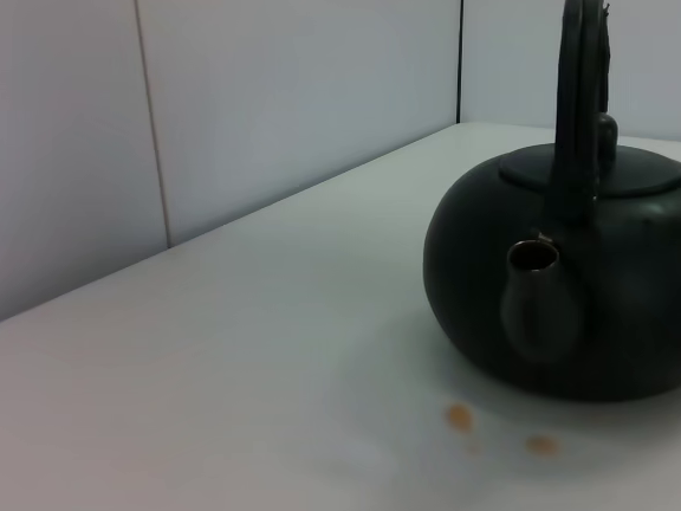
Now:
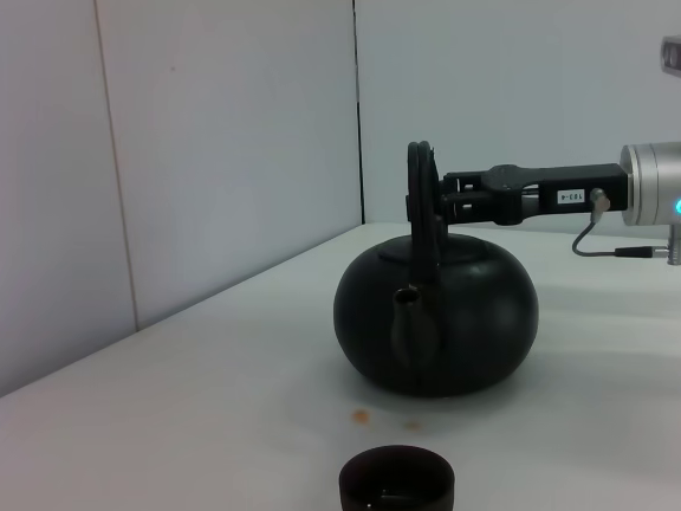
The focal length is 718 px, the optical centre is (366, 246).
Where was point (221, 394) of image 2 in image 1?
[259, 356]
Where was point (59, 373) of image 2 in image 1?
[56, 301]
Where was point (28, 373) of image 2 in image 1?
[17, 299]
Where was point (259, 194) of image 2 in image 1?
[330, 79]
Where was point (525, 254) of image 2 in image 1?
hidden
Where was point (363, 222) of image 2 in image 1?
[458, 121]
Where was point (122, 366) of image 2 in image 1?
[137, 298]
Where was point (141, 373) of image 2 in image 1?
[159, 311]
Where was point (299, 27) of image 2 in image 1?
out of view
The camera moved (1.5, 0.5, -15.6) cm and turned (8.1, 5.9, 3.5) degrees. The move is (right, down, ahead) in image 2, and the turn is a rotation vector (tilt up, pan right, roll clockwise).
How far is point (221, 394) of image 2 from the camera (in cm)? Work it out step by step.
In image 1: (259, 356)
Lens distortion: small
Corrected for the turn = (259, 356) rotated by (-8.1, -5.9, -3.5) degrees = (188, 476)
Parallax in y = 476 - 394 = 82 px
Pixels from centre = 476 - 246 = 230 px
Depth = (focal length * move down - pixels from centre * move ahead) / parallax = (718 * 0.5 - 230 * (-15.6)) / 82 = (359 - (-3588)) / 82 = 3947 / 82 = 48.1 cm
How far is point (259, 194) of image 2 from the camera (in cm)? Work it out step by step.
In image 1: (330, 79)
Lens distortion: small
Corrected for the turn = (330, 79) rotated by (-8.1, -5.9, -3.5) degrees = (250, 187)
Parallax in x = 250 - 259 = -9 px, too small to triangulate
Depth by eye: about 75.3 cm
